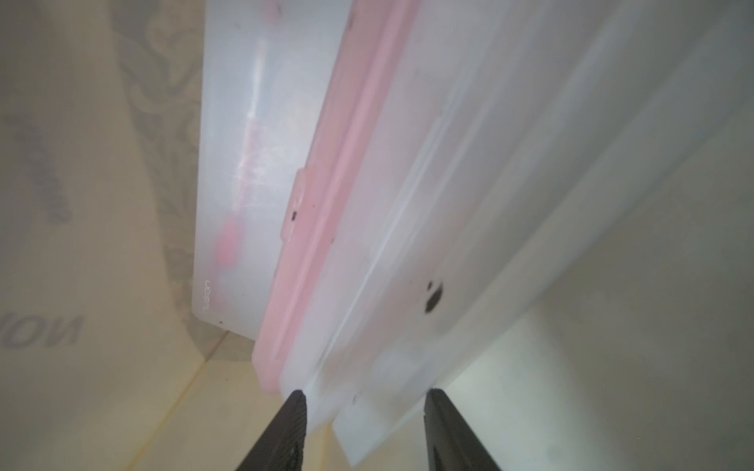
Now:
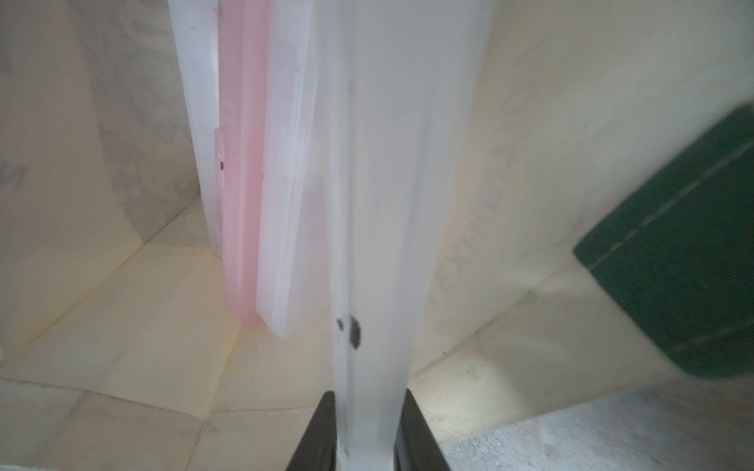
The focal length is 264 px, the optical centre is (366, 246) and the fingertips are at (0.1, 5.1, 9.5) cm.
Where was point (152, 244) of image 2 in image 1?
[214, 360]
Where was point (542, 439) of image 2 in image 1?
out of view
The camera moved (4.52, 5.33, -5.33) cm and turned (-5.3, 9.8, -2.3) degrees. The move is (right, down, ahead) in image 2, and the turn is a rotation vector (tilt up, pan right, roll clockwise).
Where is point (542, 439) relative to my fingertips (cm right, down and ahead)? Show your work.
In image 1: out of view, so can't triangulate
Depth ~ 11.2 cm
Right of the camera ~ 7.5 cm
Down from the camera ~ 7.6 cm
Offset = (right, down, depth) - fingertips = (7.5, 7.6, 11.2) - (0.1, 5.1, 9.5) = (7.4, 2.5, 1.7) cm
If I closed now, would that point be between the fingertips? no
